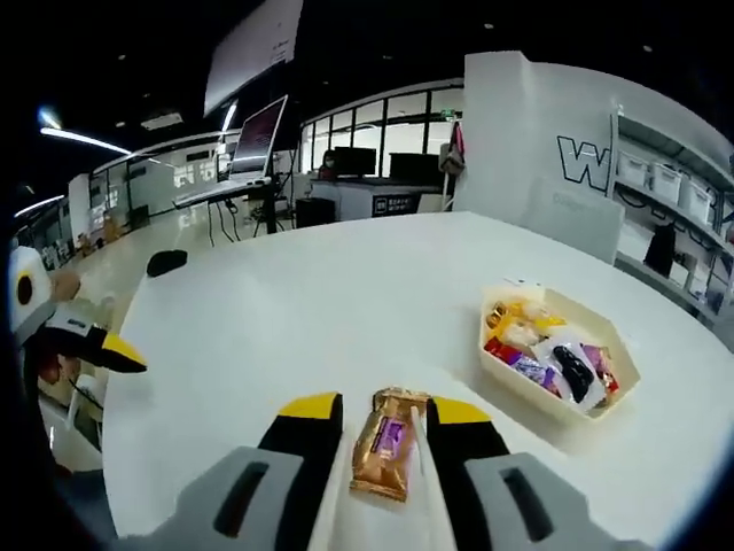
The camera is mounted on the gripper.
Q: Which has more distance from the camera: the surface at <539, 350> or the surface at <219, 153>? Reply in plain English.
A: Probably the surface at <219, 153>.
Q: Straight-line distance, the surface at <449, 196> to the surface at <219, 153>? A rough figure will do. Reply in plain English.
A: That's roughly 18ft.
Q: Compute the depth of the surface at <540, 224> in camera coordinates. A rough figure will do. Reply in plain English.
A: Maybe 6ft.
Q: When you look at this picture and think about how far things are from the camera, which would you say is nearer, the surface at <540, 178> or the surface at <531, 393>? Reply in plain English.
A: The surface at <531, 393> is closer to the camera.
